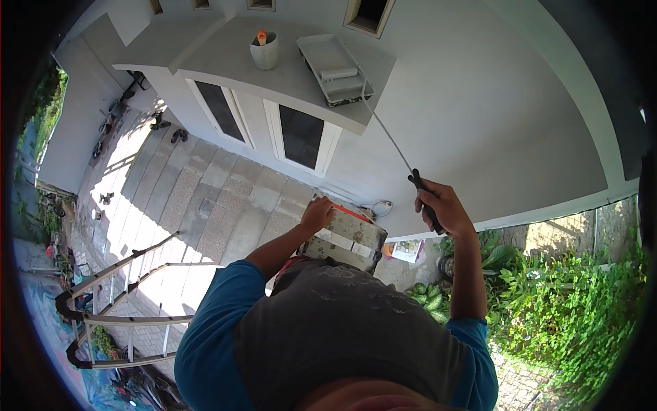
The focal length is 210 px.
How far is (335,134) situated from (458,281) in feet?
4.291

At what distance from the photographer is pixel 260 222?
2.555 metres

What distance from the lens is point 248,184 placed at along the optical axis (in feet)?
8.524

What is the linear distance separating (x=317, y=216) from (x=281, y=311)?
1.496ft

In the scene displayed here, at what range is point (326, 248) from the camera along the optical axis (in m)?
0.735

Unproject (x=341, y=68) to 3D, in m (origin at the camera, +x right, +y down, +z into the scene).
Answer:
(0.021, -0.411, 0.547)

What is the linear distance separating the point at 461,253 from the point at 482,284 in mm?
98

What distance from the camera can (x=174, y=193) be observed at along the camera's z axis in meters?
2.328

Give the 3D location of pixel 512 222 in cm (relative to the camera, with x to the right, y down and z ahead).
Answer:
(99.7, 10.6, 85.9)

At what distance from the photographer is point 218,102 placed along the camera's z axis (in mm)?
1482

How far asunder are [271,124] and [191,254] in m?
2.018

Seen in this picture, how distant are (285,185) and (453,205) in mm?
2433

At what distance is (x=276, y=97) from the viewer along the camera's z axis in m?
0.606

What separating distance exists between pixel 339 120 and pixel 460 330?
62.2 centimetres

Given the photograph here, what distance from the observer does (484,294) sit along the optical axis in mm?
339

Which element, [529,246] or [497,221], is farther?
[529,246]

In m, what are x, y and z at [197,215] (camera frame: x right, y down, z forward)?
(-1.865, 0.162, 2.437)

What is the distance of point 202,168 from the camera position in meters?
2.543

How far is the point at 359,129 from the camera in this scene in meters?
0.611
